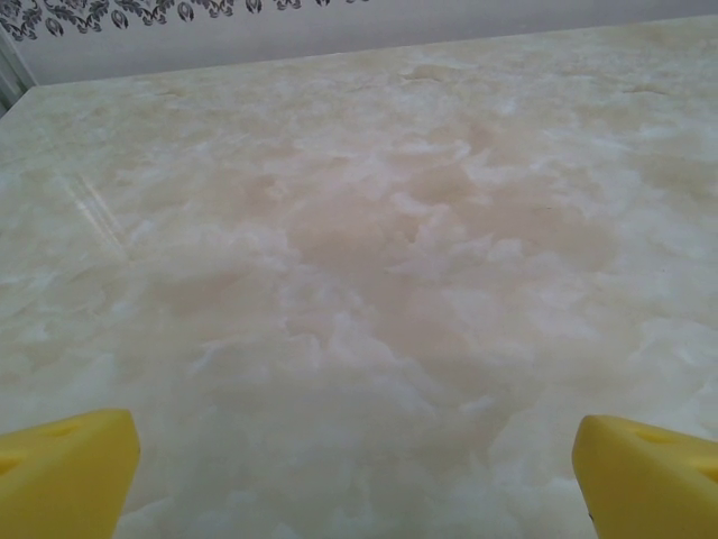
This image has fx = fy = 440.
<question>how much farther is the spot at [60, 99] compared to the spot at [136, 220]
Report lengths in m. Roughly is fine.</question>
<answer>by 0.12 m</answer>
<question>Depth to the spot at [677, 403], please. Report lengths in m. Roughly is fine.</question>
<answer>0.17 m from the camera.</answer>
<question>dist the spot at [650, 280] to the spot at [677, 403], in m? Roughly is fine.</question>
<answer>Somewhere around 0.06 m.</answer>
